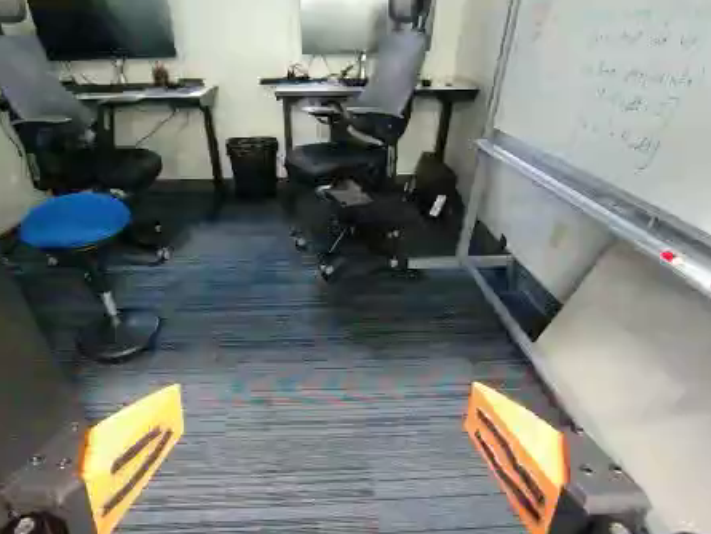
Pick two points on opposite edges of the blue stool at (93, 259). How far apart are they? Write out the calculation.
Real size: about 59.6 cm
Edges: (60, 197), (142, 351)
Size in the image = sqrt((142 - 60)^2 + (351 - 197)^2) = 174 px
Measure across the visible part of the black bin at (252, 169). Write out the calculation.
Real size: about 41.7 cm
Edges: (252, 138), (252, 199)
Size in the image = 199 - 138 = 61 px
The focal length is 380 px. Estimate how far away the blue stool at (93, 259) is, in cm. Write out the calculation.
Depth = focal length * real size / size in the image = 380 * 59.6 / 174 = 130.2 cm
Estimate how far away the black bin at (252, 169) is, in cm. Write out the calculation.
Depth = focal length * real size / size in the image = 380 * 41.7 / 61 = 259.8 cm
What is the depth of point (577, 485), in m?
0.116
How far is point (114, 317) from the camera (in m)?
1.462
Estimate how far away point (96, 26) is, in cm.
223.4
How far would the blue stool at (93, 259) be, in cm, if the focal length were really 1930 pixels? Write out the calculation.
Depth = focal length * real size / size in the image = 1930 * 59.6 / 174 = 661.1 cm
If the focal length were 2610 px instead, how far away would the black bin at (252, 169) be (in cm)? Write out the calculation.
Depth = focal length * real size / size in the image = 2610 * 41.7 / 61 = 1784.2 cm
